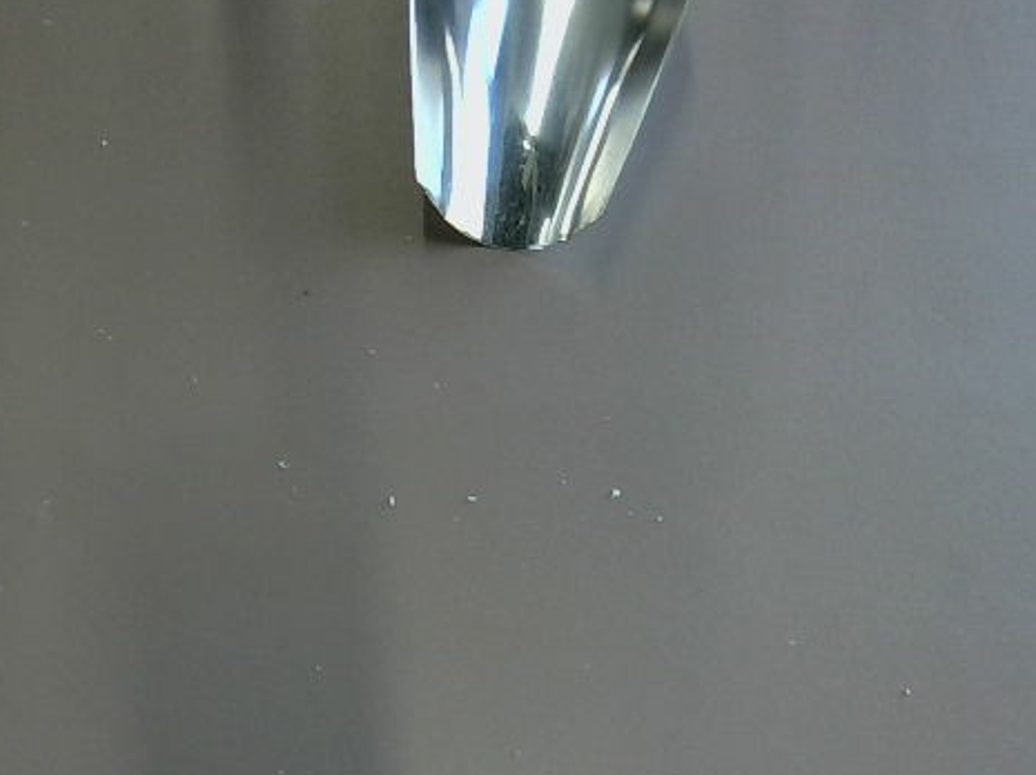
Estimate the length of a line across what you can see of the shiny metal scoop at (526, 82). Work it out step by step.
Real span: about 8.5 cm
Opposite edges: (411, 82), (658, 82)
Span in the image = 658 - 411 = 247 px
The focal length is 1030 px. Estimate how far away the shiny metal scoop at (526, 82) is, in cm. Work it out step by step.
Distance from the camera = focal length * real span / span in the image = 1030 * 8.5 / 247 = 35.4 cm
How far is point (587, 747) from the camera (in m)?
0.364
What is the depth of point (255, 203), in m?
0.386
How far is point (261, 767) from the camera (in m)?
0.371
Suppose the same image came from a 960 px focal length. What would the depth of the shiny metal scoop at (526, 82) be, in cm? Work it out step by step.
Distance from the camera = focal length * real span / span in the image = 960 * 8.5 / 247 = 33.0 cm
